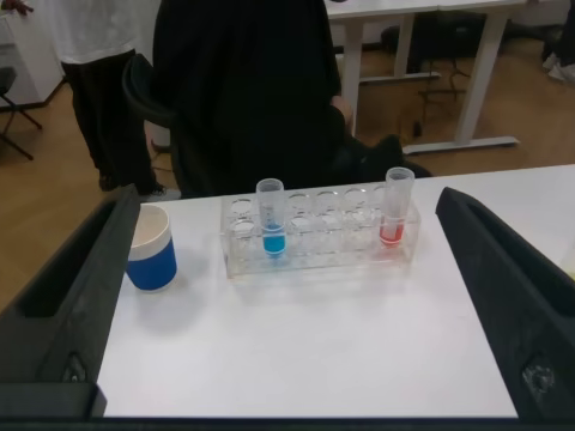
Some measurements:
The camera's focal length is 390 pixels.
Please tell me the depth of the point at (572, 141) as seen from the camera. In m, please.
Answer: 2.07
please estimate depth for the point at (231, 164)
In m, please.
Answer: 0.75
Report the point-to-point distance between the point at (55, 143) and the point at (439, 92). In m, please.
Answer: 2.44
is the point at (109, 129) nearer to camera compared to the point at (55, 143)
Answer: Yes
